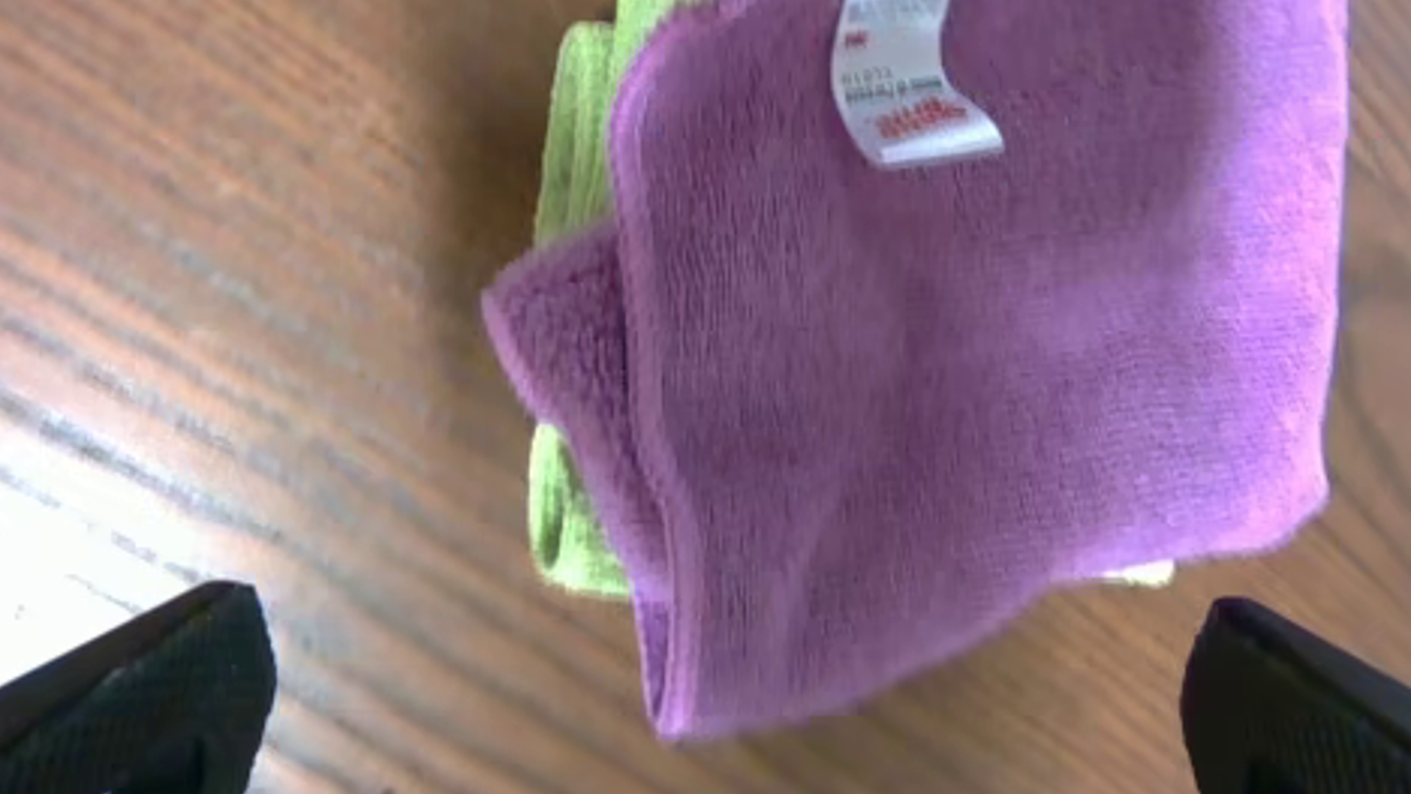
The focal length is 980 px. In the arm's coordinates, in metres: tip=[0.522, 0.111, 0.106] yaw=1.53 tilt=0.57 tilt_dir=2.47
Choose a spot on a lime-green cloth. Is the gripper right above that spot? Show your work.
Lime-green cloth: at (576, 554)
Spot straight below the gripper: (563, 496)
Offset right in the image ~ 0.003 m
Offset up in the image ~ -0.011 m
Image right, in the arm's axes = (cos(yaw), sin(yaw)) = (cos(1.53), sin(1.53)) = (0.041, 0.999)
Image up, in the arm's axes = (-sin(yaw), cos(yaw)) = (-0.999, 0.041)
Move = offset right * image right + offset up * image up = 0.003 * (0.041, 0.999) + (-0.011) * (-0.999, 0.041) = (0.011, 0.003) m
New position = tip + move = (0.522, 0.111) + (0.011, 0.003) = (0.533, 0.114) m
Length of the move = sqrt(0.011**2 + 0.003**2) = 0.011 m
Lined up (within 0.02 m)? 0.011 < 0.02, so yes
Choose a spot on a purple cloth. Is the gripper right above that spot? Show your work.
Purple cloth: at (931, 389)
Spot straight below the gripper: (563, 496)
Offset right in the image ~ 0.055 m
Offset up in the image ~ 0.018 m
Image right, in the arm's axes = (cos(yaw), sin(yaw)) = (cos(1.53), sin(1.53)) = (0.041, 0.999)
Image up, in the arm's axes = (-sin(yaw), cos(yaw)) = (-0.999, 0.041)
Move = offset right * image right + offset up * image up = 0.055 * (0.041, 0.999) + 0.018 * (-0.999, 0.041) = (-0.016, 0.056) m
New position = tip + move = (0.522, 0.111) + (-0.016, 0.056) = (0.506, 0.167) m
Length of the move = sqrt((-0.016)**2 + 0.056**2) = 0.058 m
Lined up (within 0.02 m)? 0.058 >= 0.02, so no
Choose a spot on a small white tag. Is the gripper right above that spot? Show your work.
Small white tag: at (916, 124)
Spot straight below the gripper: (563, 496)
Offset right in the image ~ 0.051 m
Offset up in the image ~ 0.061 m
Image right, in the arm's axes = (cos(yaw), sin(yaw)) = (cos(1.53), sin(1.53)) = (0.041, 0.999)
Image up, in the arm's axes = (-sin(yaw), cos(yaw)) = (-0.999, 0.041)
Move = offset right * image right + offset up * image up = 0.051 * (0.041, 0.999) + 0.061 * (-0.999, 0.041) = (-0.059, 0.053) m
New position = tip + move = (0.522, 0.111) + (-0.059, 0.053) = (0.463, 0.164) m
Length of the move = sqrt((-0.059)**2 + 0.053**2) = 0.079 m
Lined up (within 0.02 m)? 0.079 >= 0.02, so no
